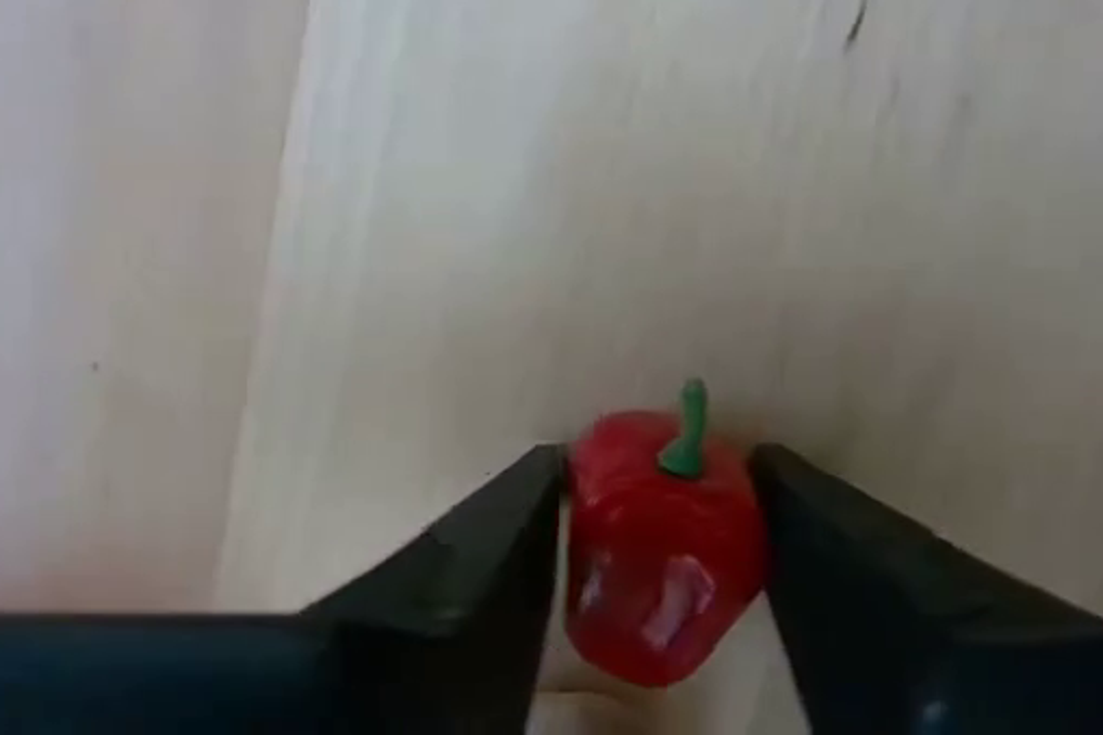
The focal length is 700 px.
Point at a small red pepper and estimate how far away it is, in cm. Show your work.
Position in the image: (657, 562)
Edges: (664, 686), (670, 413)
Apparent size = sqrt((670 - 664)**2 + (686 - 413)**2) = 273 px
Physical size ~ 3.7 cm
Depth = focal length * physical size / apparent size = 700 * 3.7 / 273 = 9.5 cm
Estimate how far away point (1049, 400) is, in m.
0.102
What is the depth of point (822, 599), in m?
0.080
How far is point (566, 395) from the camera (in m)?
0.106
